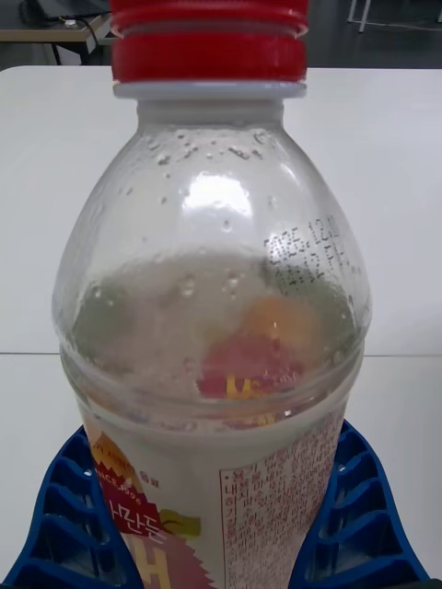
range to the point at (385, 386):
0.232m
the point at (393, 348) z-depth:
0.252m
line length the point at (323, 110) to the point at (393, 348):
0.429m
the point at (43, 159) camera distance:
0.435m
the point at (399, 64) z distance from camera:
2.566m
